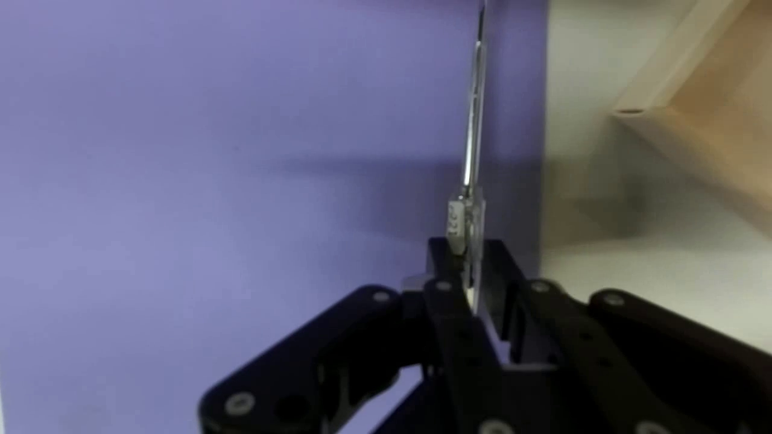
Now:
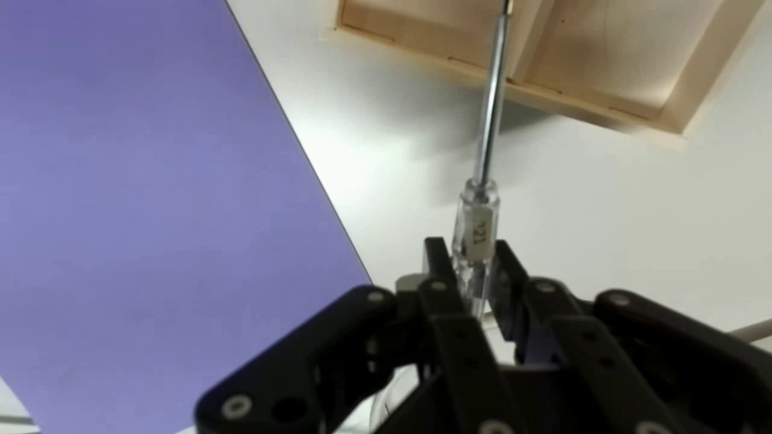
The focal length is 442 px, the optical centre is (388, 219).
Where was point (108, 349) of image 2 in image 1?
[176, 392]
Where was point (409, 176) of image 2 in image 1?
hidden
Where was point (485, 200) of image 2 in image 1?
moved
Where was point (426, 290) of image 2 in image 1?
on the gripper
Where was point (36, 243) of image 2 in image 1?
[176, 231]
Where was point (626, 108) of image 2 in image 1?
out of view
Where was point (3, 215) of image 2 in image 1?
[160, 185]
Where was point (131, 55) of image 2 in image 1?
[418, 67]
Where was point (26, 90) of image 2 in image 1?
[280, 60]
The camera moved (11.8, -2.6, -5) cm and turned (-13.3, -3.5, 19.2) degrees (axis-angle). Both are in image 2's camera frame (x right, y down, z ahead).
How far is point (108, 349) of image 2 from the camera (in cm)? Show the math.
In image 1: (176, 392)
Lens distortion: small
Without the rotation = (176, 392) rotated by (13.3, 3.5, -19.2) degrees = (267, 330)
Disparity in x = 267 - 108 = 159 px
Pixels from centre = 267 - 388 = -121 px
Depth = (focal length * move right - pixels from centre * move ahead) / disparity = (442 * 11.8 - (-121) * (-5)) / 159 = (5215.6 - 605) / 159 = 4610.6 / 159 = 29.0 cm
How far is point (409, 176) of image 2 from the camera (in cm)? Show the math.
In image 1: hidden, so can't triangulate
Depth by eye ≈ 24.6 cm
